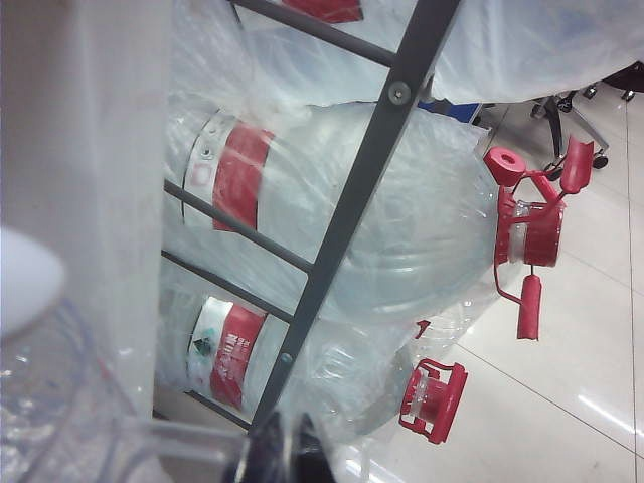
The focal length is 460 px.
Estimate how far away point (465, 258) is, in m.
0.432
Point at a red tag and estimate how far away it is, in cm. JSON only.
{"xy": [243, 324], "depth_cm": 64.5}
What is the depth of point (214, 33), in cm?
33.3
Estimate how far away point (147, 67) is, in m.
0.117
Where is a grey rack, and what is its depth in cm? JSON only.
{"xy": [410, 65], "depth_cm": 24.7}
